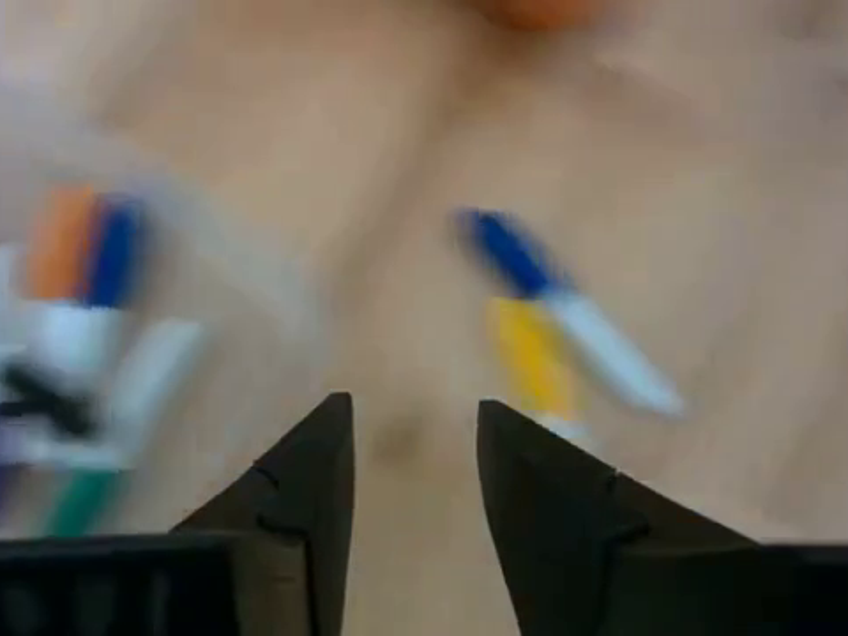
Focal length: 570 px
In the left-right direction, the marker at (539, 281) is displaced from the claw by 4.5cm to the right.
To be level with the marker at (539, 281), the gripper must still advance 8.5cm.
